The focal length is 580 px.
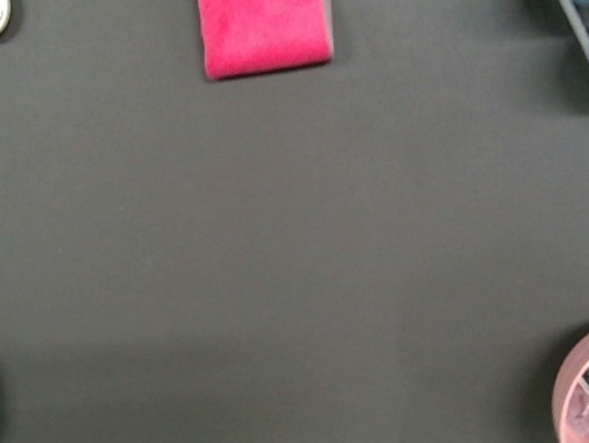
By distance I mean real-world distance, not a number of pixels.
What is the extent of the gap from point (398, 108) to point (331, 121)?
0.07 meters

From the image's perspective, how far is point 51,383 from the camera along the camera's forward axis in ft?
2.05

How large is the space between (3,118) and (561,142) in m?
0.55

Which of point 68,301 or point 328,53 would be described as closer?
point 328,53

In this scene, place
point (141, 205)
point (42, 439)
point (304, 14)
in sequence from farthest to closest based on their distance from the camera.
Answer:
point (42, 439) > point (141, 205) > point (304, 14)

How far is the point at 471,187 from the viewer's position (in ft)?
1.89

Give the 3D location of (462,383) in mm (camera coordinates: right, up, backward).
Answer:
(179, -172, -603)

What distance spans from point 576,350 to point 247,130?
0.39m

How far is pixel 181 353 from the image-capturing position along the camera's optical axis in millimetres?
613

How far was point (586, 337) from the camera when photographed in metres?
0.56

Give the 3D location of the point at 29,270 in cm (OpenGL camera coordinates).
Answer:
(-28.2, -5.2, -60.7)

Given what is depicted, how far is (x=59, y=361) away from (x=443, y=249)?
429mm

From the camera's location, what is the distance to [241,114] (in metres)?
0.57

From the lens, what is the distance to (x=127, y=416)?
62.6 cm

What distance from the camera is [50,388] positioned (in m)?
0.63

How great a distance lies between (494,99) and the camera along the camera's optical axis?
0.56 metres

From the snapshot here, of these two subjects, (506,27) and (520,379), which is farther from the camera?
(520,379)

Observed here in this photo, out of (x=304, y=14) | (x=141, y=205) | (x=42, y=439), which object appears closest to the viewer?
(x=304, y=14)

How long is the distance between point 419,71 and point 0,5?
40.4 centimetres

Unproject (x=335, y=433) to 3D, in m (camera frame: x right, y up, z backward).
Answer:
(0.045, -0.232, -0.617)

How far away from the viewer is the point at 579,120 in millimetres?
563

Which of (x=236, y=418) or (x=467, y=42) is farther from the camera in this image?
(x=236, y=418)

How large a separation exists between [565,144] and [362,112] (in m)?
0.20
